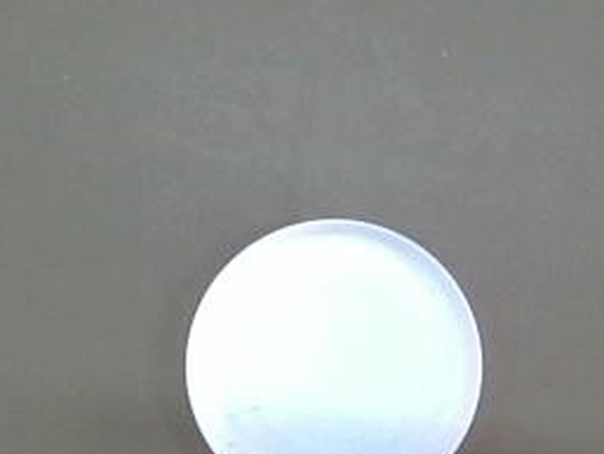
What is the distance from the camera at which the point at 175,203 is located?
0.586 m

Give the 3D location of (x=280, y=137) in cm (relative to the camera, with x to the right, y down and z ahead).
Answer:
(-1.3, -5.6, 58.4)

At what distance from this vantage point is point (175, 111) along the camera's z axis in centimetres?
58.8

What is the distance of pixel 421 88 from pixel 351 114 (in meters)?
0.047

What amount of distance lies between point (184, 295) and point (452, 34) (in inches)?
9.32

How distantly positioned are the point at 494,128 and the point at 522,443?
0.663 ft

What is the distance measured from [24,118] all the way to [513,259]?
324 millimetres

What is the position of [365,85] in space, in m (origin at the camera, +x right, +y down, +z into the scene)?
(0.040, -0.088, 0.583)

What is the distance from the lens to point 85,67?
0.591m

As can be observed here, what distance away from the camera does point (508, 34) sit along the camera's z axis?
0.580 m

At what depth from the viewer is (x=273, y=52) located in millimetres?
586

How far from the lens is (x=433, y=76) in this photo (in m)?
0.582

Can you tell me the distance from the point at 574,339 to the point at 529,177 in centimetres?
10.7

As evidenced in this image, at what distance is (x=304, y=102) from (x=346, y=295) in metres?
0.125

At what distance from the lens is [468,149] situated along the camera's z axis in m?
0.579

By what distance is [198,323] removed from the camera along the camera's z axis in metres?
0.565

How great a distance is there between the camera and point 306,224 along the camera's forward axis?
1.856ft

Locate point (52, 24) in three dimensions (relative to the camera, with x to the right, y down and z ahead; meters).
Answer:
(-0.157, -0.127, 0.592)
